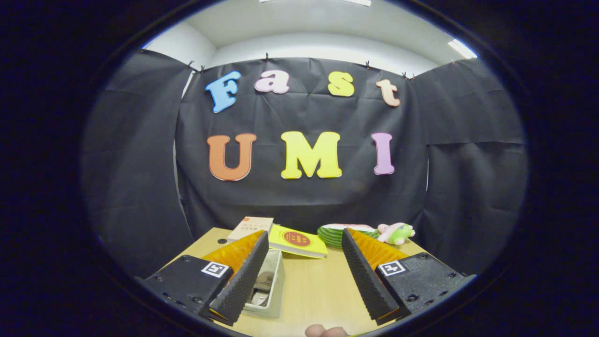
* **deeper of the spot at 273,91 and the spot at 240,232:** The spot at 273,91.
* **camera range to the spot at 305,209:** 85 centimeters.
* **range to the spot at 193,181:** 79 centimeters.
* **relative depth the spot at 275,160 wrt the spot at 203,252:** 36 centimeters.
